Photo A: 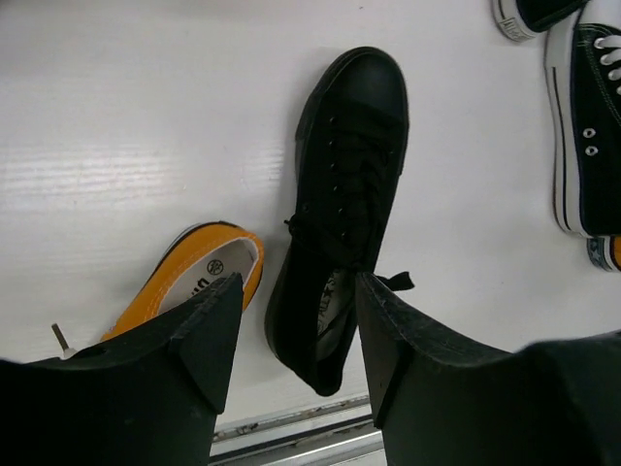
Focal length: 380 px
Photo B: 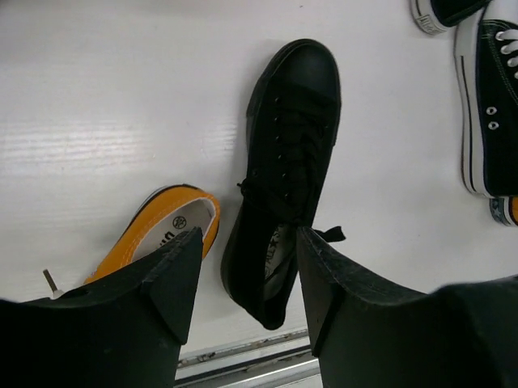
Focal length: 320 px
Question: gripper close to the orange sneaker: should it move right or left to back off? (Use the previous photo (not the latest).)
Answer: right

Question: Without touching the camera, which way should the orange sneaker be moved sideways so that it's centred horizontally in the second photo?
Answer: right

